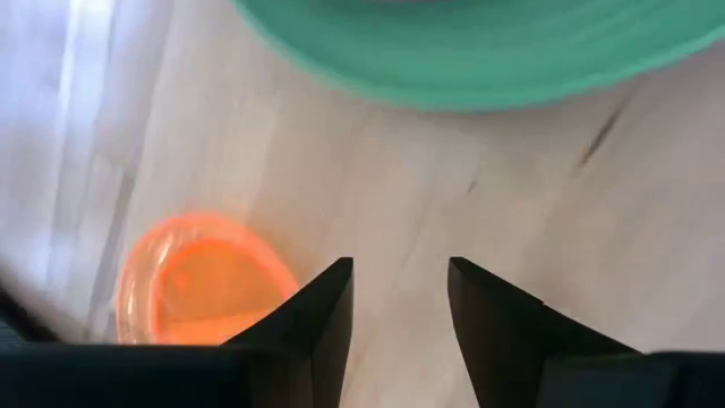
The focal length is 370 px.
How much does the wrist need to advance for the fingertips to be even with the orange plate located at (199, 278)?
approximately 111 mm

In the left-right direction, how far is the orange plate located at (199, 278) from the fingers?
118 mm to the left

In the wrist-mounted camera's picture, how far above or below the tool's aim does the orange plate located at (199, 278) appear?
69 mm down

